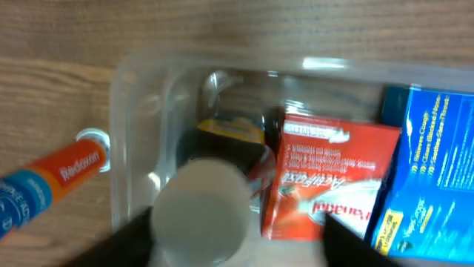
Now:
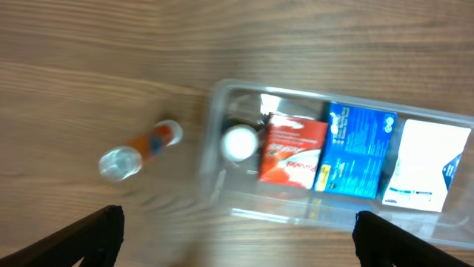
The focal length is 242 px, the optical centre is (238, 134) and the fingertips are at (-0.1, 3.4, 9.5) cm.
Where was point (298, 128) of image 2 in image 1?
[338, 142]
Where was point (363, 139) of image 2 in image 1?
[473, 161]
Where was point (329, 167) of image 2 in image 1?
[400, 215]
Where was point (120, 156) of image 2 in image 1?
out of view
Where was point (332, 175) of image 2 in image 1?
[406, 229]
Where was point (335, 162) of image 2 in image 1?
[413, 207]
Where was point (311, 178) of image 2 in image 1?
[361, 231]
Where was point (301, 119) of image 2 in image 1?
[345, 122]
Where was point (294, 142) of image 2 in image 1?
[330, 168]
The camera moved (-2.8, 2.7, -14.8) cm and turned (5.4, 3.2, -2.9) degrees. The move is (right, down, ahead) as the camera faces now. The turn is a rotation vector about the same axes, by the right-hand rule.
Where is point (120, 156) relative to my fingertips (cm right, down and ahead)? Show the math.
Match in image 1: out of view, so can't triangulate
Depth ~ 20.2 cm
Right of the camera = (x - centre x) * depth / focal length = (120 - 238) * 20.2 / 242 = -9.8 cm
Down from the camera = (y - centre y) * depth / focal length = (156 - 134) * 20.2 / 242 = 1.8 cm
Offset = (right, down, depth) - fingertips = (-9.8, 1.8, 20.2) - (-0.1, 3.4, 9.5) = (-9.7, -1.6, 10.7) cm
Between the fingers? no
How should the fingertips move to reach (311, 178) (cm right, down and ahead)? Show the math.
Match in image 1: (361, 231)
Lens distortion: small
With the camera's turn undone = (361, 231) rotated by (-5.4, -3.2, 2.9) degrees = (344, 262)
Parallax in y = 262 - 178 = 84 px
Pixels from centre = 262 - 134 = 128 px
Depth = (focal length * move down - pixels from centre * move ahead) / parallax = (242 * 2.7 - 128 * (-14.8)) / 84 = (653.4 - (-1894.4)) / 84 = 2547.8 / 84 = 30.3 cm
Right of the camera = (x - centre x) * depth / focal length = (311 - 238) * 30.3 / 242 = 9.1 cm
Down from the camera = (y - centre y) * depth / focal length = (178 - 134) * 30.3 / 242 = 5.5 cm
Offset = (right, down, depth) - fingertips = (9.1, 5.5, 30.3) - (-0.1, 3.4, 9.5) = (9.2, 2.1, 20.8) cm
Between the fingers? no
